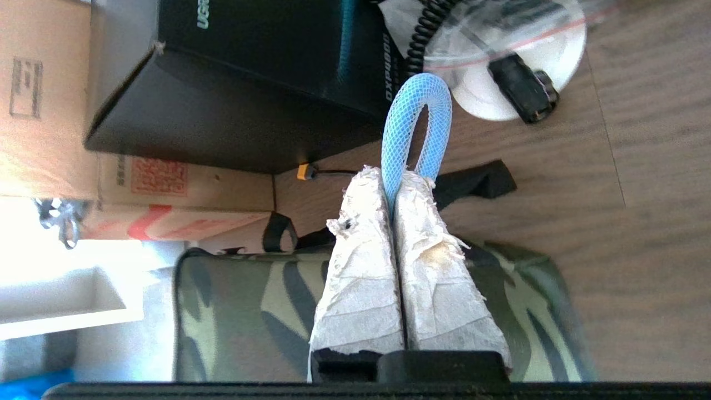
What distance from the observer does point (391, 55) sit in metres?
0.380

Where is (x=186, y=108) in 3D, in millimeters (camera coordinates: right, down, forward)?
(-146, -82, 305)

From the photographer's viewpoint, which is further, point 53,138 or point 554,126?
point 53,138

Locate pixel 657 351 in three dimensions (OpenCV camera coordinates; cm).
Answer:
(20.1, 9.8, 23.8)

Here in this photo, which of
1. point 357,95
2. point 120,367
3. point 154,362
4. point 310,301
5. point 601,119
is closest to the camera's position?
point 310,301

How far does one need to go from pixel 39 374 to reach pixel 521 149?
2.043m

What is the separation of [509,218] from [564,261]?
2.19 inches

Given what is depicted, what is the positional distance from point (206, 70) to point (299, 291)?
0.543 ft

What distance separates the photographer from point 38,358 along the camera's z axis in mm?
1490

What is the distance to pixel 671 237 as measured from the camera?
23.8 centimetres

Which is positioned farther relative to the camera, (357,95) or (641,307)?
(357,95)

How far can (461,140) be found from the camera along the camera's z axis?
359 millimetres

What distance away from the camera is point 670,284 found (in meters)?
0.236

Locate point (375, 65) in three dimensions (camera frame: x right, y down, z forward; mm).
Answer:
(19, -139, 361)

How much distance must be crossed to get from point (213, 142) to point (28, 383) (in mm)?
1806

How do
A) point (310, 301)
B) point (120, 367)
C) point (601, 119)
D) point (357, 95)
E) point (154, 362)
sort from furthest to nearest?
point (120, 367) → point (154, 362) → point (357, 95) → point (601, 119) → point (310, 301)

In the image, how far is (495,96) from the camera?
12.89 inches

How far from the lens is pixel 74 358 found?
1.526 meters

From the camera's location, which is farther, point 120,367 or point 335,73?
point 120,367

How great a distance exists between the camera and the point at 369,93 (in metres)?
0.351

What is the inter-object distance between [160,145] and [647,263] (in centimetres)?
45.7

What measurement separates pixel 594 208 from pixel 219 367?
0.322 m

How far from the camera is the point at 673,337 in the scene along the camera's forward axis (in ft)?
0.765
